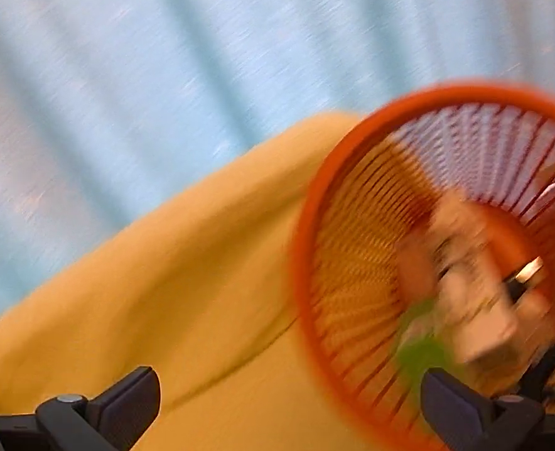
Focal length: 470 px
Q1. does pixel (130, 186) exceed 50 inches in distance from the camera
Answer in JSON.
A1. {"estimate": false}

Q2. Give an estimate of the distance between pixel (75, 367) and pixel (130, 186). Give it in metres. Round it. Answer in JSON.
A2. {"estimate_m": 0.23}

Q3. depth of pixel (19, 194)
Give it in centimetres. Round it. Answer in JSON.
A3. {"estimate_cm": 51}

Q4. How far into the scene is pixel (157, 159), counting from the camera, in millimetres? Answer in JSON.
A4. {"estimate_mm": 559}

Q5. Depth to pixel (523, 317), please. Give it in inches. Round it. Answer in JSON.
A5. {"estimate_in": 13}

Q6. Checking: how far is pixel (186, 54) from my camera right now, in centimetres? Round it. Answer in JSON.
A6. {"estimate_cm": 51}

